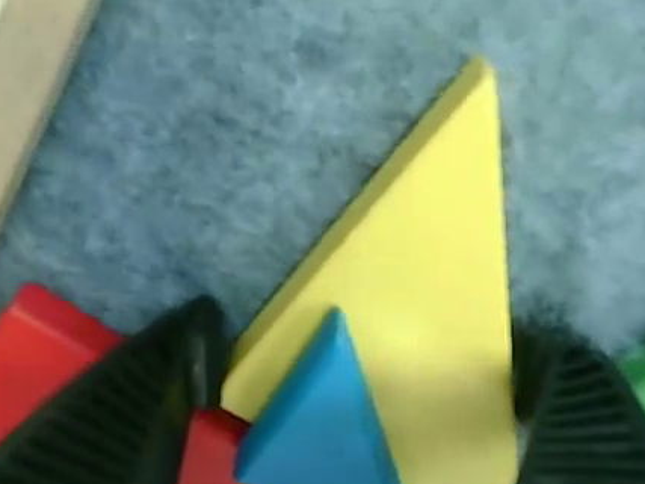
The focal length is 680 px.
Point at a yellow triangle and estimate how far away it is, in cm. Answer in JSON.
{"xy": [431, 239], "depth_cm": 9.7}
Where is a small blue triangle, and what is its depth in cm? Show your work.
Location: (325, 442)
Edges: (236, 477), (381, 429)
Apparent size = sqrt((381 - 236)^2 + (477 - 429)^2) = 153 px
True size ≈ 2.5 cm
Distance = focal length * true size / apparent size = 680 * 2.5 / 153 = 11.1 cm
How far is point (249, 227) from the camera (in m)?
0.108
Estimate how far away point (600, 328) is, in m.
0.113
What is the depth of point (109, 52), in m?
0.096
